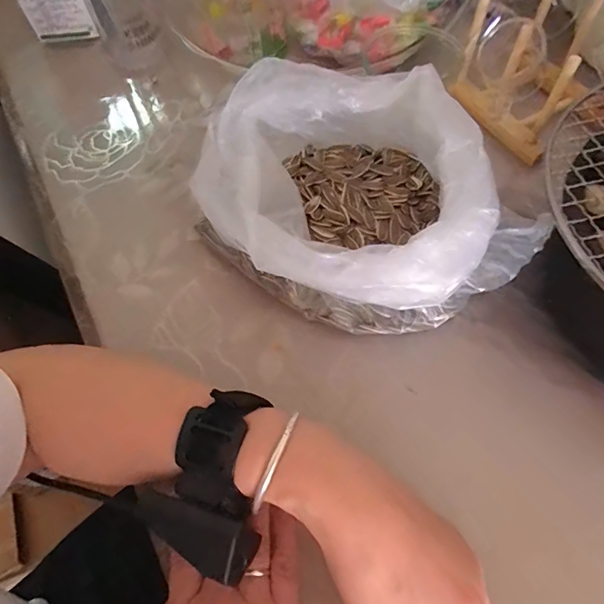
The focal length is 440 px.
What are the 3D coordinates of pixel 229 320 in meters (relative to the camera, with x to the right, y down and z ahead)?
(-0.059, 0.015, 0.359)

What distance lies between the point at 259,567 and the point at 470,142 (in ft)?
1.018

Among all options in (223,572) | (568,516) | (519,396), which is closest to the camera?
(223,572)

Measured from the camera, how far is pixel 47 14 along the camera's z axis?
1.772ft

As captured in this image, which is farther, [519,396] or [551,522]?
[519,396]

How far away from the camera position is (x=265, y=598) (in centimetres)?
24.8

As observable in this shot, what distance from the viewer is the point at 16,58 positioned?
1.952 ft

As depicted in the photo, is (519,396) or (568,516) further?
(519,396)

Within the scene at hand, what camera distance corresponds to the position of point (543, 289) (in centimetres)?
35.5

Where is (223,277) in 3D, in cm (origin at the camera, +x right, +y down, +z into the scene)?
(-6.7, -2.1, 37.7)

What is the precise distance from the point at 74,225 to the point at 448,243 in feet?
1.125

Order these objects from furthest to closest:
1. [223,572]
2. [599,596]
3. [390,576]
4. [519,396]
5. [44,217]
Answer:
[44,217], [519,396], [599,596], [223,572], [390,576]

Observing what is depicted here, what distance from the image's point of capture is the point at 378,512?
8.48 inches

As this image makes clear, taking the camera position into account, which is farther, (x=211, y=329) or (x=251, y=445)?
(x=211, y=329)

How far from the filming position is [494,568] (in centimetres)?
27.7

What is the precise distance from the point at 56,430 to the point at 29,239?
50.0 cm

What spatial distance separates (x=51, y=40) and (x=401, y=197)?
517 mm

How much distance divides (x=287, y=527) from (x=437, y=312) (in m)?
0.186

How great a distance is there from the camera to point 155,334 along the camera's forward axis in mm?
359

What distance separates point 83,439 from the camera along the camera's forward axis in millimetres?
318

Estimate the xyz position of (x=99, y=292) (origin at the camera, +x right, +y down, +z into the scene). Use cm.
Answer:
(-17.5, -0.8, 38.2)

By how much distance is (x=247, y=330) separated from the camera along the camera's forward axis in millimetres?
353

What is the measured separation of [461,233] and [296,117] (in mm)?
167
